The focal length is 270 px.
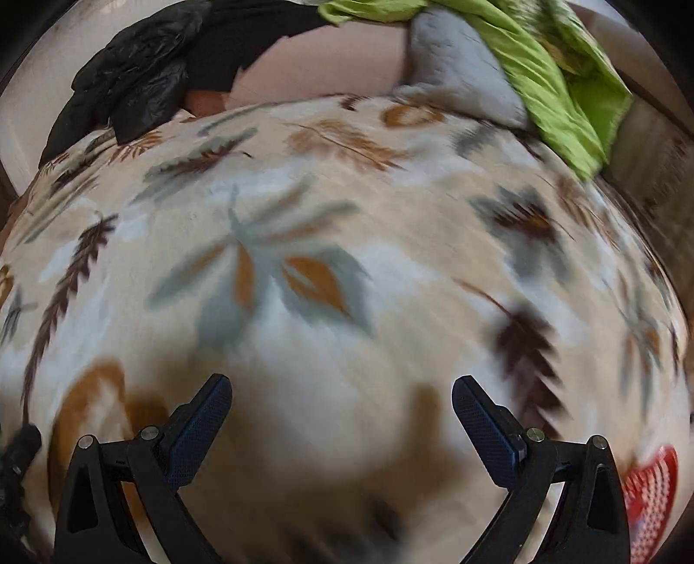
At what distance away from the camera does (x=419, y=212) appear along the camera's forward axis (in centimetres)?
18.0

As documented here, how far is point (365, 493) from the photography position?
0.280ft

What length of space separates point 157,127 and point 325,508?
1.734 ft

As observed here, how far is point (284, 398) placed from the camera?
0.108 metres

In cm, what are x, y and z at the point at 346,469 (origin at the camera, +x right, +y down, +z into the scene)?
(0.2, 6.8, 9.2)

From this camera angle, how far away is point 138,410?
96 mm

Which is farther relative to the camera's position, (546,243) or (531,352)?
(546,243)

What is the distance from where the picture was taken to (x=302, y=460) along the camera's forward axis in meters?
0.093

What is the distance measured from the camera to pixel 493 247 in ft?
0.539

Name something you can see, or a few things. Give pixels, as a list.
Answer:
- crumpled green cloth (541,73)
- grey cushion (459,57)

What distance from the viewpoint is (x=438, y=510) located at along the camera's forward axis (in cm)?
8.0

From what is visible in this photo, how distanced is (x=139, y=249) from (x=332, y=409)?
176mm

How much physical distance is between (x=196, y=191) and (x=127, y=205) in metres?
0.083

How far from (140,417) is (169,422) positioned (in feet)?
0.172

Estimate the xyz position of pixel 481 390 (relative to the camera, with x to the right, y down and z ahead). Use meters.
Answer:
(0.053, 0.035, 0.088)

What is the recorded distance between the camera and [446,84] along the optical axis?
1.057 ft

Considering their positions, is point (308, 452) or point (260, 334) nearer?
point (308, 452)

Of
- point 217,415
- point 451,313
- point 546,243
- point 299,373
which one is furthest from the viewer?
point 546,243
